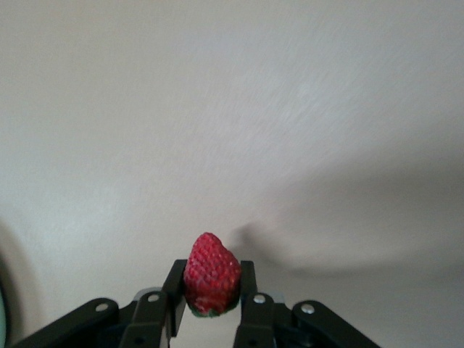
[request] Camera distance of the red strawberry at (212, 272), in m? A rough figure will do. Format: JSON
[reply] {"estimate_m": 0.13}
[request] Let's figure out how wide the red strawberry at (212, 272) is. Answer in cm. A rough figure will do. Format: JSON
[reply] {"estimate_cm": 3}
